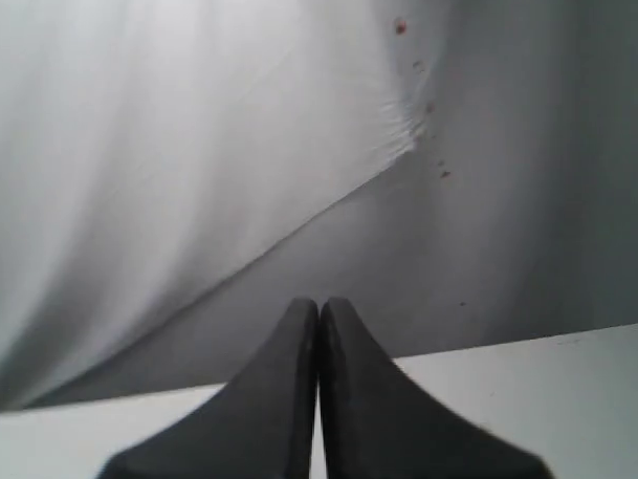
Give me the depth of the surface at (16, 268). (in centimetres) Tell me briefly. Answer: The surface at (16, 268) appears at a camera distance of 91.0cm.
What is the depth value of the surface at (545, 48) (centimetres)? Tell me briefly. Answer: From the viewpoint of this photo, the surface at (545, 48) is 77.6cm away.
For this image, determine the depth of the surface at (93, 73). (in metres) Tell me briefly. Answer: The surface at (93, 73) is at a depth of 0.769m.
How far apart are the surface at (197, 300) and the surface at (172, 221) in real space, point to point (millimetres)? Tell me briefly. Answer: The estimated distance from the surface at (172, 221) to the surface at (197, 300) is 159mm.
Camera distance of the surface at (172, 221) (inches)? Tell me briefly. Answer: In camera coordinates, the surface at (172, 221) has a depth of 34.4in.
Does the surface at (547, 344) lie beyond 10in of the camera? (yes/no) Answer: yes
